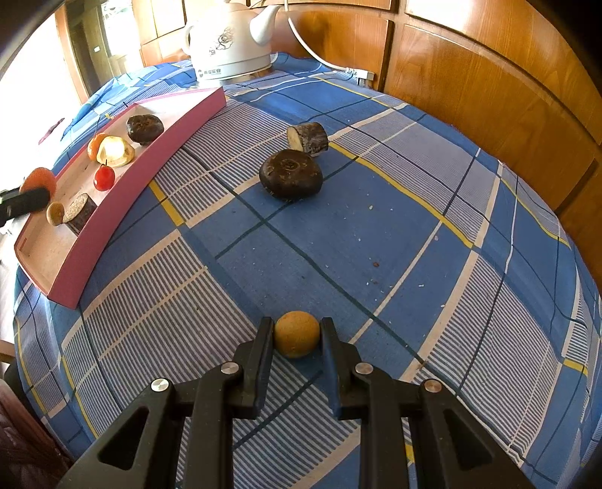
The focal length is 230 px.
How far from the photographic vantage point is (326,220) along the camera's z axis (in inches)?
6.29

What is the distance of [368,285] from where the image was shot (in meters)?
0.137

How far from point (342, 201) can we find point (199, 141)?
0.534ft

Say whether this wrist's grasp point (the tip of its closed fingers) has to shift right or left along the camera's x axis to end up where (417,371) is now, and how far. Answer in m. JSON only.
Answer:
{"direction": "right", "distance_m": 0.070}

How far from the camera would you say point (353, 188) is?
0.175 m

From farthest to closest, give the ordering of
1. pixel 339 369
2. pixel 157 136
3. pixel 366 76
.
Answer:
pixel 366 76
pixel 157 136
pixel 339 369

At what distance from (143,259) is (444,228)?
0.231 m

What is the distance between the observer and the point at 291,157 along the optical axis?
0.519 feet

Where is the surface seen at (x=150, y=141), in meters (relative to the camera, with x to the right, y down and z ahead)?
(-0.167, -0.139, 0.199)

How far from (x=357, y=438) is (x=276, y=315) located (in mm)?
84

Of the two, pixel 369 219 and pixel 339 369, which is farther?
pixel 369 219

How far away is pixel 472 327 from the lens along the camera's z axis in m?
0.121

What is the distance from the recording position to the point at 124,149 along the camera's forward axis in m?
0.172

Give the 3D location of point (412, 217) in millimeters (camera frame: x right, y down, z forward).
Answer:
(91, -35, 163)

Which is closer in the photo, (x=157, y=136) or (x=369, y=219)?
(x=369, y=219)

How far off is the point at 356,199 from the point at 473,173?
0.172 m

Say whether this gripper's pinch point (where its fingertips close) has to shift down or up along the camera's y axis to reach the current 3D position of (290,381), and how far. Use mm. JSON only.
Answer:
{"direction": "down", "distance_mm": 25}

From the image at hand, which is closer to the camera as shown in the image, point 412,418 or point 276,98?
point 412,418

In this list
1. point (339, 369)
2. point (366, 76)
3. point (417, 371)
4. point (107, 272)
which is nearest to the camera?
point (339, 369)

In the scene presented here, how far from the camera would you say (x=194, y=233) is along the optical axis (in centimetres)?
15.2

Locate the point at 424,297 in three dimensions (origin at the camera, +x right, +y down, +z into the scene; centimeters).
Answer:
(8.3, 2.3, 13.3)

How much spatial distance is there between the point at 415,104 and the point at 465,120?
0.309 ft

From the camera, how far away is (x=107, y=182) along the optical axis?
6.40 inches

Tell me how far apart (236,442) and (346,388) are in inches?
2.88

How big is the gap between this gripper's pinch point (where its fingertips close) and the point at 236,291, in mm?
42

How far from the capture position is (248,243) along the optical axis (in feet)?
0.489

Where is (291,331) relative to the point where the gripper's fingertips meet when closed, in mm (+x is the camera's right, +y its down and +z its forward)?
(-3, -4, -22)
